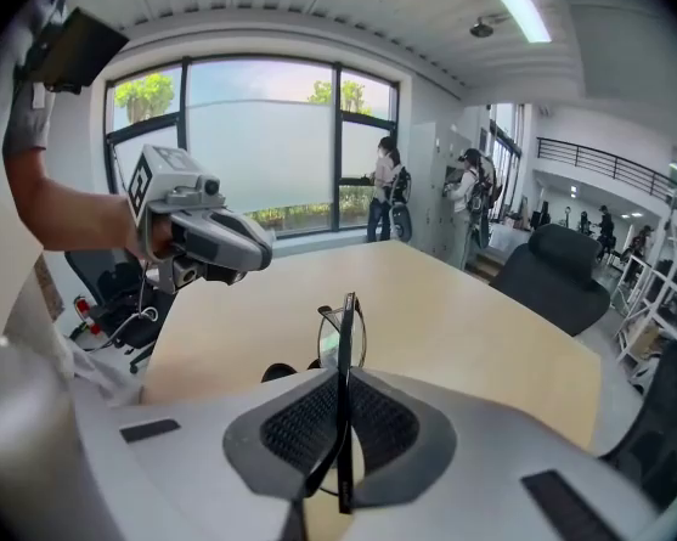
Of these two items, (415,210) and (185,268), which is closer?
(185,268)

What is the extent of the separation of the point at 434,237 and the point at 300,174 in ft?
6.50

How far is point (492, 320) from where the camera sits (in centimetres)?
39.5

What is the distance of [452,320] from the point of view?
413 mm

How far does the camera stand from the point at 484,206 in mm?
1666

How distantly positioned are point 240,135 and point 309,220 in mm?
1301

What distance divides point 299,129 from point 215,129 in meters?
0.92

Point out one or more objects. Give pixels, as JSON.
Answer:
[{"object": "thin-framed glasses", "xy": [344, 328]}, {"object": "black glasses case", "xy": [277, 373]}]

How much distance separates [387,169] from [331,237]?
106.8 centimetres

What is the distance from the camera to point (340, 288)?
55.3 centimetres

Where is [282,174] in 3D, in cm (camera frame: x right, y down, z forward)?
(-65.9, -112.8, 199.7)

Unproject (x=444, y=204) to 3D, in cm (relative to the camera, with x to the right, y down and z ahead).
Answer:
(143.3, -91.0, 223.2)

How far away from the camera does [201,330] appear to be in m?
0.39

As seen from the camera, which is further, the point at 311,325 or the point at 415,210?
the point at 415,210

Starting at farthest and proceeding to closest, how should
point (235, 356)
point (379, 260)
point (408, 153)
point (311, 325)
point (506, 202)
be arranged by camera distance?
1. point (506, 202)
2. point (408, 153)
3. point (379, 260)
4. point (311, 325)
5. point (235, 356)

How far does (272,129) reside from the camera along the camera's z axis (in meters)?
1.72

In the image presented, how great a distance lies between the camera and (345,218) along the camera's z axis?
258.2 centimetres

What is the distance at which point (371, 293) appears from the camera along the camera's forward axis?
53.0 cm
